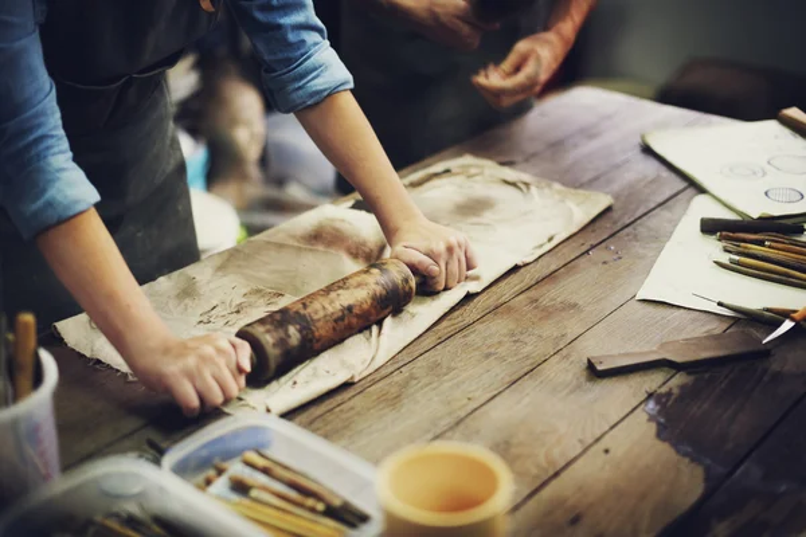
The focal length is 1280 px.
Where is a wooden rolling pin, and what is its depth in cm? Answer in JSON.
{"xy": [327, 317], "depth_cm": 181.3}
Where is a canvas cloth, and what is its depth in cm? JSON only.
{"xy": [345, 249], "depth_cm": 209.3}
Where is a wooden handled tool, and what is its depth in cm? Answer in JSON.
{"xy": [683, 353], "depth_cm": 181.2}
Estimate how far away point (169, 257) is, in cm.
238.6
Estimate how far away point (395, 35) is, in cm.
262.8
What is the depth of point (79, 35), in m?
1.877
